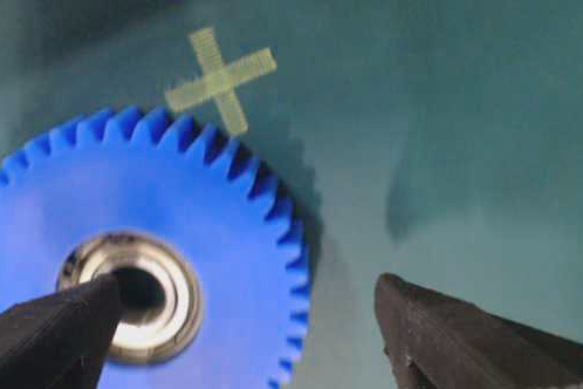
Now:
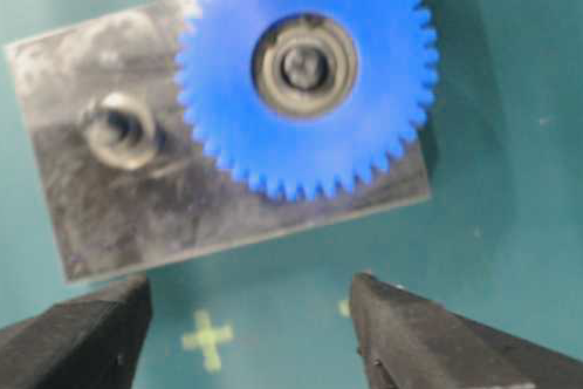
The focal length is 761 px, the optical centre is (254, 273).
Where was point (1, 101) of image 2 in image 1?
out of view
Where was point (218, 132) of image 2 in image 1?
out of view
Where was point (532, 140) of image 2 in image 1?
out of view
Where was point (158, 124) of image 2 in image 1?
out of view
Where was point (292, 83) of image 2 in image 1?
out of view
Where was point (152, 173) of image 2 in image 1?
out of view
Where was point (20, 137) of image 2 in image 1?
out of view
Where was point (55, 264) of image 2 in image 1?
out of view
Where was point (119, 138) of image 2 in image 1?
out of view
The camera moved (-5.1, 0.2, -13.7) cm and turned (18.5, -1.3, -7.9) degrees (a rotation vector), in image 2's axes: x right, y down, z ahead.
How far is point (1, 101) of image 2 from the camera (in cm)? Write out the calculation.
Match in image 1: out of view, so can't triangulate
Depth ≈ 33.5 cm
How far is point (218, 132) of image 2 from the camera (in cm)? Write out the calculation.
Match in image 1: out of view, so can't triangulate
Depth ≈ 25.0 cm
